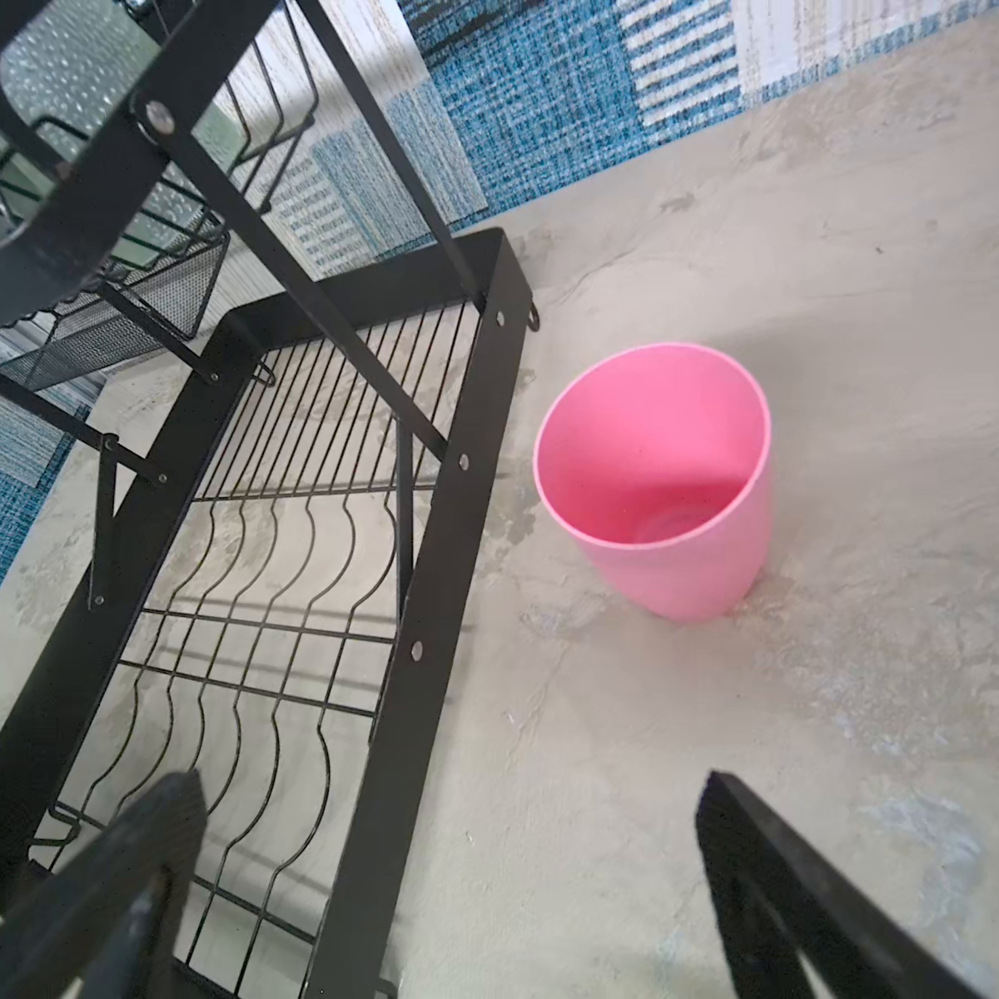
- the opaque pink cup @ column 654, row 431 horizontal side vs hand: right
- the opaque pink cup @ column 654, row 431 approach-axis distance ahead of gripper: 0.169 metres
